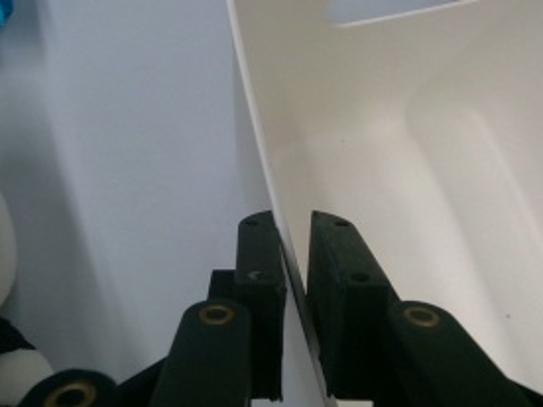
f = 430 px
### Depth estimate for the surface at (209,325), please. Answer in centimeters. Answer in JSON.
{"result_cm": 7}

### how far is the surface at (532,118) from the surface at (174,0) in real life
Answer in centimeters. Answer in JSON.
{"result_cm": 23}

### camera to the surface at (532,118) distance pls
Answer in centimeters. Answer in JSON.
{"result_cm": 24}

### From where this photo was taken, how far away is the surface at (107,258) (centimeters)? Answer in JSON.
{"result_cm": 23}

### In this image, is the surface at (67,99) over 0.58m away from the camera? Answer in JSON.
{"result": false}

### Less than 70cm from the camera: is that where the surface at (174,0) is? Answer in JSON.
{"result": true}

